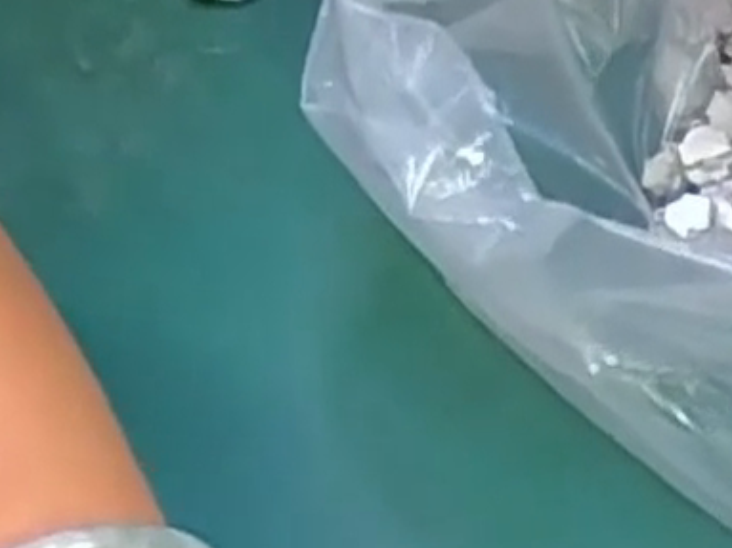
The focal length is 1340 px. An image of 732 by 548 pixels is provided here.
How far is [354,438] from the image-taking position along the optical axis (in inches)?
13.71

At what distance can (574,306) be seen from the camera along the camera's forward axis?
290 millimetres

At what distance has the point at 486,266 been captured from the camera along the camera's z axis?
29.5 cm

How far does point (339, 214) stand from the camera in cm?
38.8

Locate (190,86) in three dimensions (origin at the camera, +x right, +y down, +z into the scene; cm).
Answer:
(-5.6, -6.1, 44.1)

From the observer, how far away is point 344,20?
1.137ft

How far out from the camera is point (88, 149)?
17.02 inches

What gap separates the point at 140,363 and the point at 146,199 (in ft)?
0.200

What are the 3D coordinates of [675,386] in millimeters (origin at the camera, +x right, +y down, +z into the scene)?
(69, 25, 295)

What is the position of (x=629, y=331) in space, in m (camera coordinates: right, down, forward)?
(0.058, 0.013, 0.290)

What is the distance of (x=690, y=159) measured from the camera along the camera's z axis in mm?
368

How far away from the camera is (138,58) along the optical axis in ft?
1.495

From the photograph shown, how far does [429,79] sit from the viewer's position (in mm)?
334
